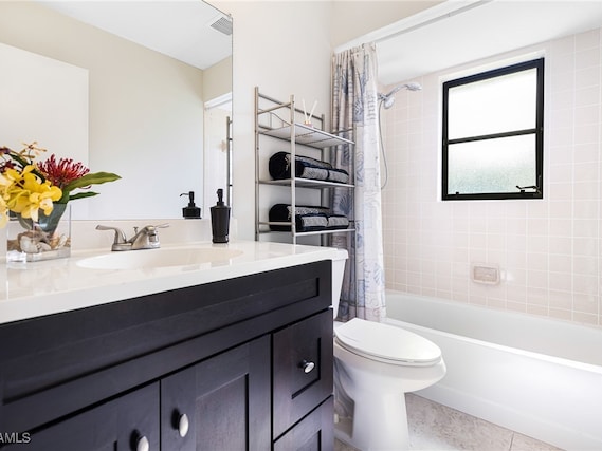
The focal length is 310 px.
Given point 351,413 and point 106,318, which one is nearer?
point 106,318

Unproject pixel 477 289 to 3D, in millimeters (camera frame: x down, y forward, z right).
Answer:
(476, 2286, 1301)

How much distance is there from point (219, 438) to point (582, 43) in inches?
110

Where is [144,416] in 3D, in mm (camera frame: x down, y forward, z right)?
(360, 573, -295)

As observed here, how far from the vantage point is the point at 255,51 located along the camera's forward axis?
1.56 metres

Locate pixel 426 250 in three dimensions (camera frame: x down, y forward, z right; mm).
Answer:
(205, 2502, 1016)

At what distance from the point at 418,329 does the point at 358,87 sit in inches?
58.5

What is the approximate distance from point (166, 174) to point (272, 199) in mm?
622

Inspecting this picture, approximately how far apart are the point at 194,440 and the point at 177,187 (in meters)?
0.90

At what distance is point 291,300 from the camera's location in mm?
900

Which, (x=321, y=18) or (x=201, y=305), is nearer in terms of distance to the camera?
(x=201, y=305)

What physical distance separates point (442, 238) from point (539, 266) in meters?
0.62

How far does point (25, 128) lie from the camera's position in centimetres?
88

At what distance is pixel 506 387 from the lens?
1519mm

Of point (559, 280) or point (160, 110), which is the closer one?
point (160, 110)

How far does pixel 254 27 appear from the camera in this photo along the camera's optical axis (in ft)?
5.09

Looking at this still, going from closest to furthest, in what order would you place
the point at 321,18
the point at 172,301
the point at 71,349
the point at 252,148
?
the point at 71,349 → the point at 172,301 → the point at 252,148 → the point at 321,18

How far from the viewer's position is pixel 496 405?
5.09 feet

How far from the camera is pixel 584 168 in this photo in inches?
75.7

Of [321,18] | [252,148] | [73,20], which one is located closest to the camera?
[73,20]

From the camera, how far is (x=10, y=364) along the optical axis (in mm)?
426

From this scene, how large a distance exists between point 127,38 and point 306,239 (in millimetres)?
1346

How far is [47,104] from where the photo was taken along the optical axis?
0.91 m
